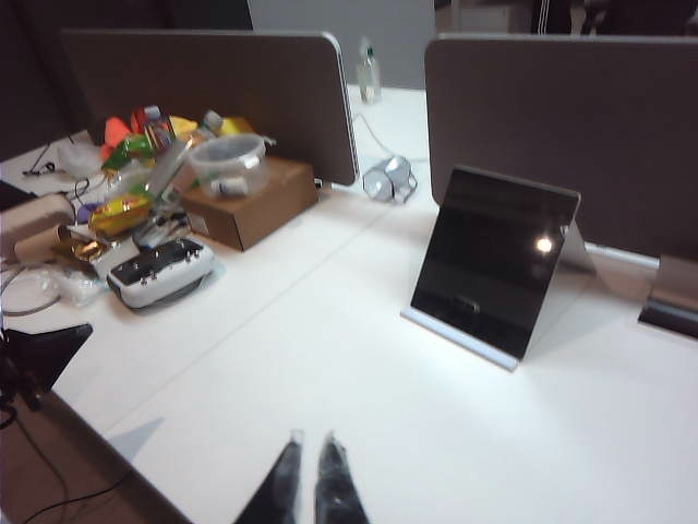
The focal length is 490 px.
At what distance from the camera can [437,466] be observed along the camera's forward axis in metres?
0.572

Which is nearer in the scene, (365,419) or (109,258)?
(365,419)

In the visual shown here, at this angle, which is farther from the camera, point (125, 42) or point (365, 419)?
point (125, 42)

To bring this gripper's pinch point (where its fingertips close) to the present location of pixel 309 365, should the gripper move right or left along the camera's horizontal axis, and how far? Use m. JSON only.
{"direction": "left", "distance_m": 0.059}

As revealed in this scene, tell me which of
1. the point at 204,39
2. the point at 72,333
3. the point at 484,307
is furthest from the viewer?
the point at 204,39

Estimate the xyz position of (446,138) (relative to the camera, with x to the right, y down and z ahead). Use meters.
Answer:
(0.166, -0.222, 0.901)

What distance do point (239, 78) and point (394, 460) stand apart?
3.028ft

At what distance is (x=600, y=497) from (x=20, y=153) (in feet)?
7.109

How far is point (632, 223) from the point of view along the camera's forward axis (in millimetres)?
775

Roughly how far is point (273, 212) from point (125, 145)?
521 mm

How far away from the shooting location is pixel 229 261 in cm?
99.6

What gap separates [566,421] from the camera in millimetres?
598

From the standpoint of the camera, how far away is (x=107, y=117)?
5.453ft

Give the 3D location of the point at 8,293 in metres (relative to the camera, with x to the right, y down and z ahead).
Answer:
(-0.698, 0.066, 1.001)

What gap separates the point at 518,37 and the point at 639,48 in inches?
6.66

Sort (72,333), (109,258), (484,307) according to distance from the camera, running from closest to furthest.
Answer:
(72,333), (484,307), (109,258)

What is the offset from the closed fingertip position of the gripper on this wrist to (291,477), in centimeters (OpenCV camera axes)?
(-6.5, 21.6, 48.6)

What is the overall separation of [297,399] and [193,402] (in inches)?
5.91

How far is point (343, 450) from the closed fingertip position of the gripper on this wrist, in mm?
546

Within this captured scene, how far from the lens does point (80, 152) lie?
1604 mm

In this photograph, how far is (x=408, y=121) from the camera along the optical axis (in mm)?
1525

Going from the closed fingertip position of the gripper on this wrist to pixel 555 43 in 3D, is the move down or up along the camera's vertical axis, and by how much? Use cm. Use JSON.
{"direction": "up", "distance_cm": 34.4}

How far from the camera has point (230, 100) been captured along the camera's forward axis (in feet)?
3.988

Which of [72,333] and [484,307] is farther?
[484,307]

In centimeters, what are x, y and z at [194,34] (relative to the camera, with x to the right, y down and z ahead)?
(-38.0, -53.4, 118.0)

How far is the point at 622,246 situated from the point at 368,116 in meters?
1.000

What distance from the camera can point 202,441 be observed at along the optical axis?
25.37 inches
